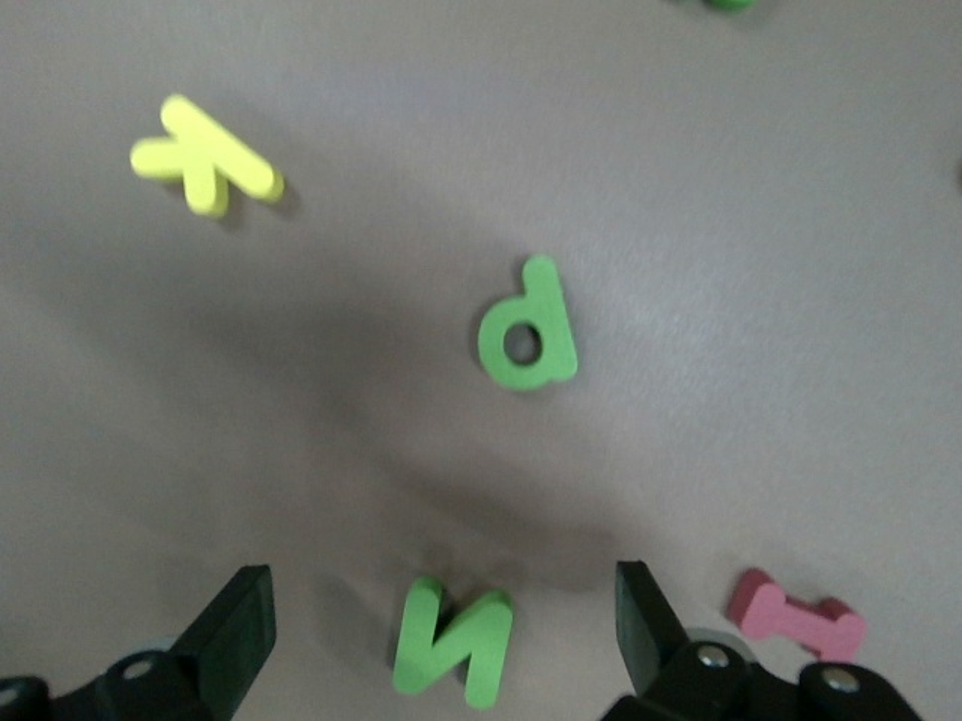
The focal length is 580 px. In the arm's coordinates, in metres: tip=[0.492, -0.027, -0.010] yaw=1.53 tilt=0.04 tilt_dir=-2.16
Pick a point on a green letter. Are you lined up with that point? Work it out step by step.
Green letter: at (475, 637)
Where the gripper would land: (445, 574)
Offset right in the picture ≈ 0.009 m
Offset up in the picture ≈ -0.014 m
Picture right, in the arm's axes = (cos(yaw), sin(yaw)) = (cos(1.53), sin(1.53)) = (0.041, 0.999)
Picture up, in the arm's axes = (-sin(yaw), cos(yaw)) = (-0.999, 0.041)
Move = offset right * picture right + offset up * picture up = 0.009 * (0.041, 0.999) + (-0.014) * (-0.999, 0.041) = (0.014, 0.008) m
New position = tip + move = (0.492, -0.027) + (0.014, 0.008) = (0.506, -0.019) m
Length of the move = sqrt(0.014^2 + 0.008^2) = 0.016 m
Lined up (within 0.02 m)? 0.016 < 0.02, so yes
